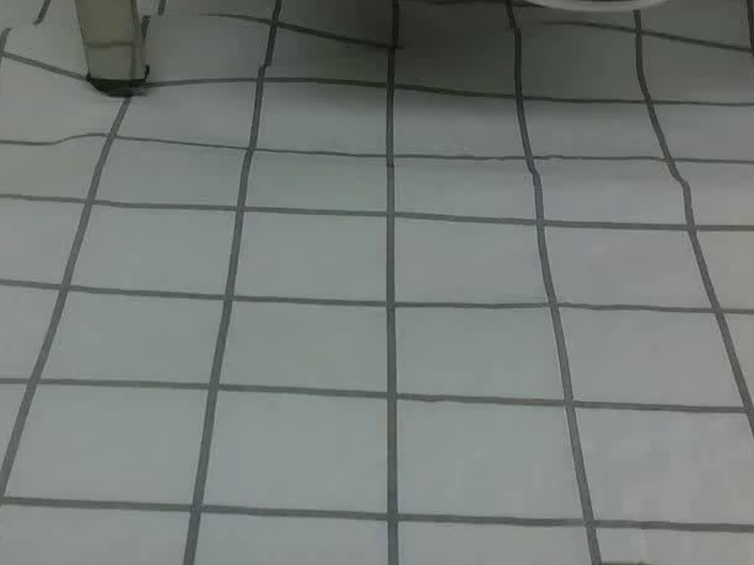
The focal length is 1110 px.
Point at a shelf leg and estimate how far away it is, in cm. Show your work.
Pixel: (108, 7)
Edge pixels: (76, 10), (136, 0)
Apparent size = √((136 - 76)² + (10 - 0)²) = 61 px
Physical size ≈ 2.1 cm
Distance from the camera = focal length × physical size / apparent size = 1110 × 2.1 / 61 = 38.2 cm
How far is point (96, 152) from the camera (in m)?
0.376
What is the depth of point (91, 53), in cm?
39.5
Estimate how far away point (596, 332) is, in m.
0.318
